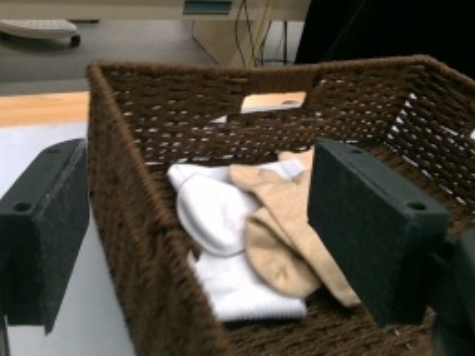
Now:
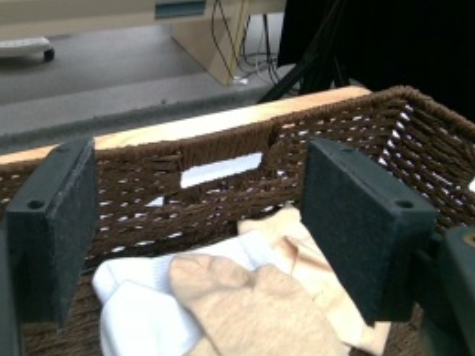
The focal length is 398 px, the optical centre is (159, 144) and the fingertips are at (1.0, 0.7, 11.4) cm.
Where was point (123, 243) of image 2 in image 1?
[187, 155]
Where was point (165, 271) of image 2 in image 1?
[224, 173]
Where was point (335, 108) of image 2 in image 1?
[367, 63]
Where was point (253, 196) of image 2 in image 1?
[294, 129]
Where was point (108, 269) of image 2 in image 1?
[177, 169]
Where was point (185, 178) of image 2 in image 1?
[245, 103]
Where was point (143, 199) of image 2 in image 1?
[212, 115]
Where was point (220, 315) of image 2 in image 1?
[275, 194]
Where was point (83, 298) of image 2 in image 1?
[157, 188]
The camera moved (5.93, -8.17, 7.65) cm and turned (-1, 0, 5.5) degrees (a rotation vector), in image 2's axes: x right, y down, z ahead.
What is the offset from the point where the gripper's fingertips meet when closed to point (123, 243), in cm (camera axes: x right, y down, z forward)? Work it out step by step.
In image 1: (187, 155)
Lens distortion: small
Without the rotation = (187, 155) rotated by (1, 0, -5.5) degrees = (188, 145)
Parallax in y = 145 − 243 = -98 px
Pixels from centre = 145 − 144 = 1 px
Depth = (focal length × move down − pixels from centre × move ahead) ÷ parallax = (398 × (-8.17) − 1 × 7.65) ÷ (-98) = (-3251.66 − 7.65) ÷ (-98) = -3259.31 ÷ (-98) = 33.3 cm
Right of the camera = (x − centre x) × depth ÷ focal length = (123 − 159) × 33.3 ÷ 398 = -3.0 cm
Down from the camera = (y − centre y) × depth ÷ focal length = (243 − 144) × 33.3 ÷ 398 = 8.3 cm
From the fingertips = (right, down, depth) − fingertips = (-3.0, 8.3, 33.3) − (1.0, 0.7, 11.4) = (-4.0, 7.6, 21.9) cm
If I closed now, would that point be between the fingertips? no
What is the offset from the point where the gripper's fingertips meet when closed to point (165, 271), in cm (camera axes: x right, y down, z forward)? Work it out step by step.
In image 1: (224, 173)
Lens distortion: small
Without the rotation = (224, 173) rotated by (1, 0, -5.5) degrees = (226, 160)
Parallax in y = 160 − 271 = -111 px
Pixels from centre = 160 − 144 = 16 px
Depth = (focal length × move down − pixels from centre × move ahead) ÷ parallax = (398 × (-8.17) − 16 × 7.65) ÷ (-111) = (-3251.66 − 122.4) ÷ (-111) = -3374.06 ÷ (-111) = 30.4 cm
Right of the camera = (x − centre x) × depth ÷ focal length = (165 − 159) × 30.4 ÷ 398 = 0.5 cm
Down from the camera = (y − centre y) × depth ÷ focal length = (271 − 144) × 30.4 ÷ 398 = 9.7 cm
From the fingertips = (right, down, depth) − fingertips = (0.5, 9.7, 30.4) − (1.0, 0.7, 11.4) = (-0.5, 9.0, 19.0) cm
If I closed now, would that point be between the fingertips? no
